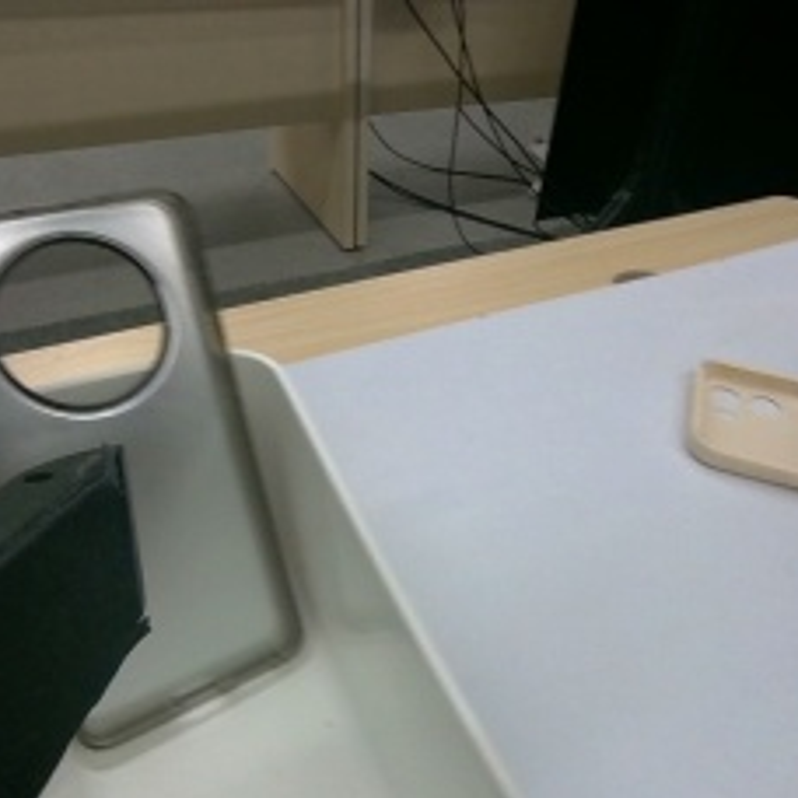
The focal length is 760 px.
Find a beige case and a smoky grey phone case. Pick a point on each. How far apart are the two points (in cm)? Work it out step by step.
Beige case: at (782, 428), depth ≈ 39.9 cm
Smoky grey phone case: at (225, 631), depth ≈ 26.3 cm
Offset in the image plane ≈ 26.5 cm
Depth offset = 39.9 − 26.3 = 13.6 cm
Straight-line distance = √(offset in the image plane² + depth offset²) = √(26.5² + 13.6²) = 29.8 cm
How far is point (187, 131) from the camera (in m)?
1.559
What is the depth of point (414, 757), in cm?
20.5
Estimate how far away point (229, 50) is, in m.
1.487
